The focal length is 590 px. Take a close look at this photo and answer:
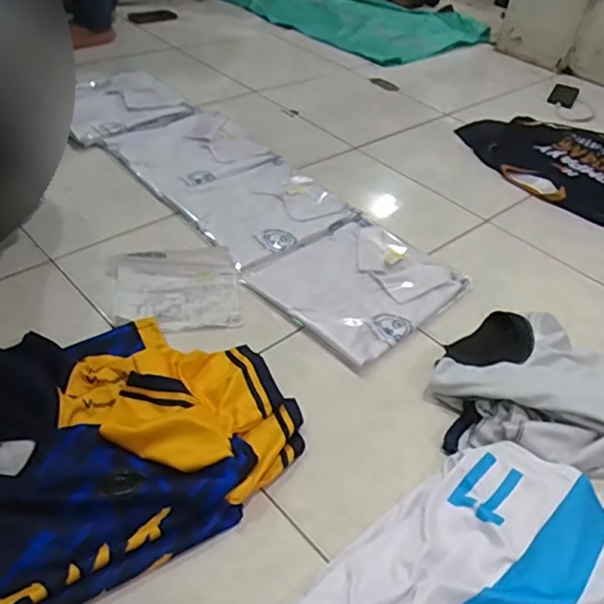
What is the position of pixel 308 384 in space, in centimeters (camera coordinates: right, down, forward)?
(0.9, 12.0, 85.2)

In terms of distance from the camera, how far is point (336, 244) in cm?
108.6

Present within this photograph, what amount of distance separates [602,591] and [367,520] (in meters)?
0.271

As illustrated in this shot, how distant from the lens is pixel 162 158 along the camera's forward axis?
119.2 cm

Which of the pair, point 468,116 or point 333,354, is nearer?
point 333,354

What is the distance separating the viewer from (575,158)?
1.463 meters

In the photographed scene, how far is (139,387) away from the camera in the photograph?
0.753 m

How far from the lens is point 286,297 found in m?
0.960

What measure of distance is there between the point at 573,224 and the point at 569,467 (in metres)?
0.655

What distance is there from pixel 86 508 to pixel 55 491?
41 millimetres

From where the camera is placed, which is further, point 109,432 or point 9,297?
point 9,297

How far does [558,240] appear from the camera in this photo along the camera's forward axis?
117.3cm

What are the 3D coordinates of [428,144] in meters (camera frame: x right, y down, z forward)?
(0.316, -0.393, 1.464)

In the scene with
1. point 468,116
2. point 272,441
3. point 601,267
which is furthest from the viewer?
point 468,116

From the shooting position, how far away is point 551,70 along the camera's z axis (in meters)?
1.865

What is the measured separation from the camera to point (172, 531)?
2.181 feet

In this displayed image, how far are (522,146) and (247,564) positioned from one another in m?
1.224

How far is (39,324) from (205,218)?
36.1 centimetres

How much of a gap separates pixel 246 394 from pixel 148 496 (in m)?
0.188

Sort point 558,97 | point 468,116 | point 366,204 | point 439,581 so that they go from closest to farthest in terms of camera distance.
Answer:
point 439,581
point 366,204
point 468,116
point 558,97

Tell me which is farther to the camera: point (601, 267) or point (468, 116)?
point (468, 116)

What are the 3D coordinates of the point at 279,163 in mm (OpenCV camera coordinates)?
(-49, -298, 1260)

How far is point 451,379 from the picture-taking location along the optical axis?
84.6 centimetres
